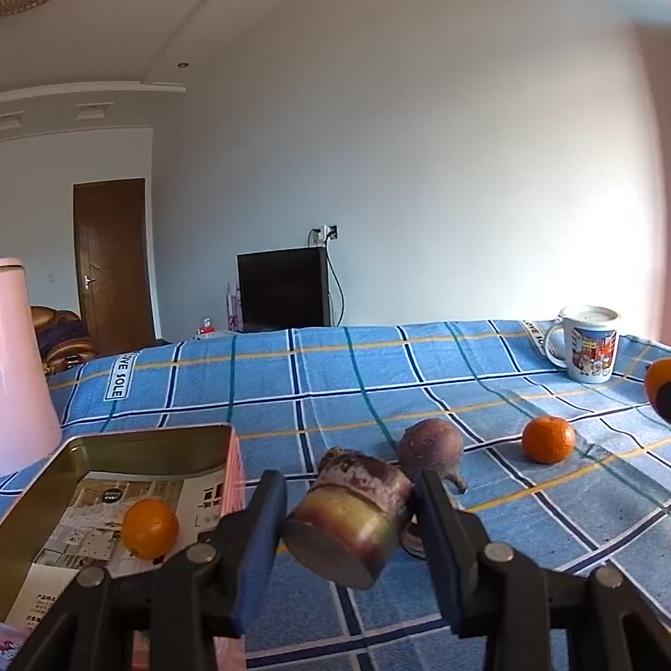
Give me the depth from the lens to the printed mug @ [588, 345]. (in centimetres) 44.9 centimetres
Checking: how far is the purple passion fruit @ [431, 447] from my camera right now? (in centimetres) 25.5 centimetres
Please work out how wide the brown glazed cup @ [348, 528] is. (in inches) 1.2 inches
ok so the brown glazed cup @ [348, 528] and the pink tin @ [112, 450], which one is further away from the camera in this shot the pink tin
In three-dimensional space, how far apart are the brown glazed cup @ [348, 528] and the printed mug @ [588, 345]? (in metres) 0.494 metres
